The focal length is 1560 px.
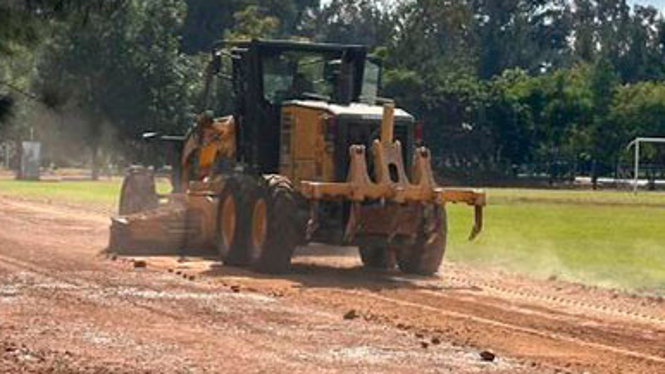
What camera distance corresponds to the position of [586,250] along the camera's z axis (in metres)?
29.5

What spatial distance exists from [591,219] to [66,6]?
31.6 meters

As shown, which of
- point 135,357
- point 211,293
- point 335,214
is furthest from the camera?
point 335,214

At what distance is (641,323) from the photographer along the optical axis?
17562mm

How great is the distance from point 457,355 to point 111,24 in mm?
4636

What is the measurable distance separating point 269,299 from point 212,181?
7.20 meters

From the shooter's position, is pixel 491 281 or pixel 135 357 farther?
pixel 491 281

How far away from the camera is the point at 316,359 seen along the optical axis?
1314cm

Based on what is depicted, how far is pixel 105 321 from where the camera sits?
50.5 ft

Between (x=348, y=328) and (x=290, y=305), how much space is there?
2.21 m

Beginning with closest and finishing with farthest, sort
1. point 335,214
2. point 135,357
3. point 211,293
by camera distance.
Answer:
point 135,357
point 211,293
point 335,214

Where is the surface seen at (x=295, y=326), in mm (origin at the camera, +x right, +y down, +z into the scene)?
(-368, 1390, 15565)

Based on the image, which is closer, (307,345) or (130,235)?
(307,345)

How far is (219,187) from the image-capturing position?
81.5ft

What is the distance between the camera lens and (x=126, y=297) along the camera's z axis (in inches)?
705

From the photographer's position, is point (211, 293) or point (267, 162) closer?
point (211, 293)

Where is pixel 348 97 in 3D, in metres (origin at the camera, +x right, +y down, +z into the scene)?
(0.26, -1.39, 24.34)

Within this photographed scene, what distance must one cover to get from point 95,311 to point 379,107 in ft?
27.3

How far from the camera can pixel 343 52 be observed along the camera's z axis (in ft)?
80.7

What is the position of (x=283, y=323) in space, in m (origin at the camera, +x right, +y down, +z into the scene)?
(-0.50, 1.38, 15.84)

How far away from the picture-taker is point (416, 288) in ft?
68.2

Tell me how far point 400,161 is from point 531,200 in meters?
38.8

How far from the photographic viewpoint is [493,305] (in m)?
18.8
